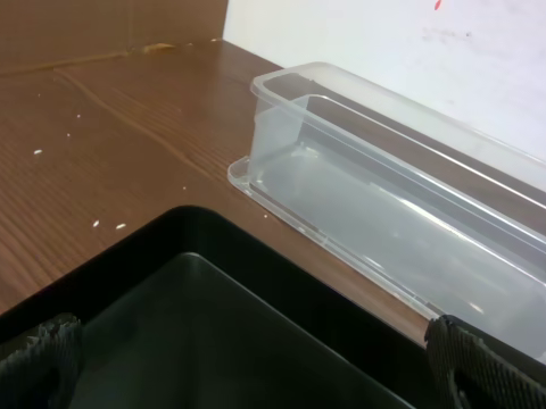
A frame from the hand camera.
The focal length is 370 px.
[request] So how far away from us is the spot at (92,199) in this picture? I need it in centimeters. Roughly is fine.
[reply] 30cm
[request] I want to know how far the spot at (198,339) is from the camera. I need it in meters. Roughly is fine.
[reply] 0.23m
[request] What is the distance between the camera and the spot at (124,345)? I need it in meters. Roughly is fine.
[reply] 0.22m
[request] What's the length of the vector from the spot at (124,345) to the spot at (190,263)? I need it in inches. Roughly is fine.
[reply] 3in
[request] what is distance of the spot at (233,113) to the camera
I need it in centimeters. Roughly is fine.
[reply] 47cm
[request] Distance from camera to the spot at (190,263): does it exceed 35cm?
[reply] No
